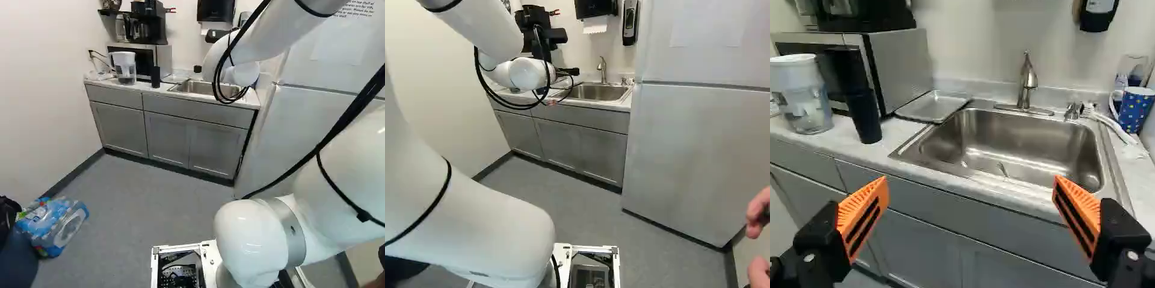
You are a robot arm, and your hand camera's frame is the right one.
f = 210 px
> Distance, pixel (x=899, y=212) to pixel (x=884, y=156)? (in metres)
About 0.202 metres, straight-line.
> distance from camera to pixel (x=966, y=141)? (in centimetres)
Pixel (x=966, y=141) sits about 97.5 centimetres away.
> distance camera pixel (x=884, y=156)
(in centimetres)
63.1 centimetres, roughly.
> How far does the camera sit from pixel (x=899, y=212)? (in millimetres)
700 millimetres, roughly.
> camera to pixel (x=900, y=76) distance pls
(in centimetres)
About 84.2 centimetres.
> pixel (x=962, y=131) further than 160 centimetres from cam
No.
